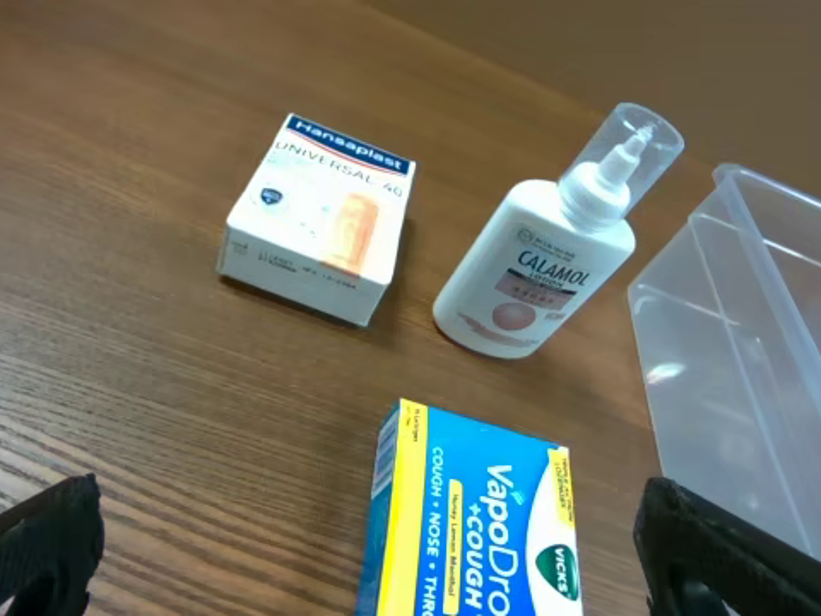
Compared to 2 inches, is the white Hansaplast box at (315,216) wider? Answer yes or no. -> Yes
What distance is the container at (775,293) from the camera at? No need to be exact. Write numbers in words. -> Ten inches
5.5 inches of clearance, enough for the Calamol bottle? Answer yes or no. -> Yes
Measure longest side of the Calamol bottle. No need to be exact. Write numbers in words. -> Six inches
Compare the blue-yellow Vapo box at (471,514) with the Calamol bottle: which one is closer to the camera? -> The blue-yellow Vapo box
